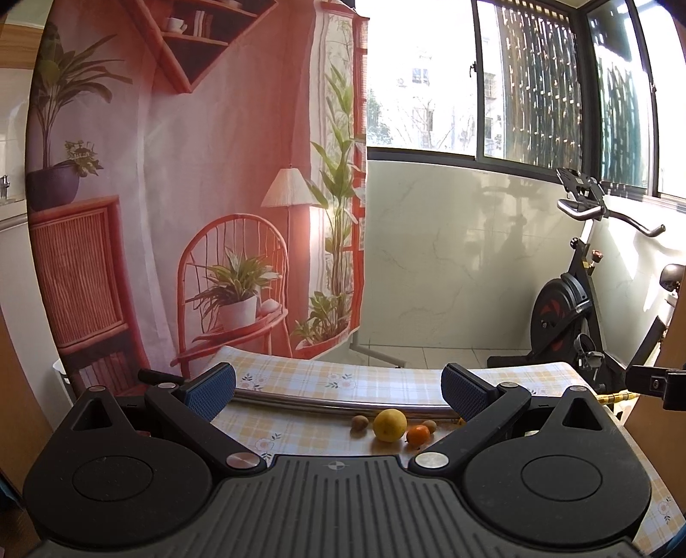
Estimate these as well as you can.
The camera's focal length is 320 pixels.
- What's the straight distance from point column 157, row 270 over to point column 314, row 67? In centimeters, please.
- 84.8 cm
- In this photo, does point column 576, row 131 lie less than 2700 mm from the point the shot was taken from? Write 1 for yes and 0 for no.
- 1
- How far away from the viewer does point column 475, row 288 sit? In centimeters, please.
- 160.1 cm
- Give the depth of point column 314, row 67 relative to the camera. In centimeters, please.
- 92.7 cm
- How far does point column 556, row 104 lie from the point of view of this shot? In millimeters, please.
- 1361 mm
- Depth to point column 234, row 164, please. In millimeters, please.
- 789 mm
